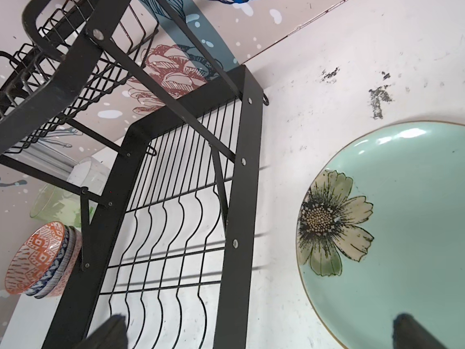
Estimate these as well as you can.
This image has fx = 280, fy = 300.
Input: Which half of a mirrored copy of this photo contains the part of the plate at (443, 230), right or left?
Output: Left.
Input: If the gripper swept sideways toward the painted flower at (331, 234), which of its sides, right or left, would the gripper reach last, as seen from the camera?
Output: Right.
Input: Swinging the camera right or left: which one points it more away from the plate at (443, 230)?
Output: Left.
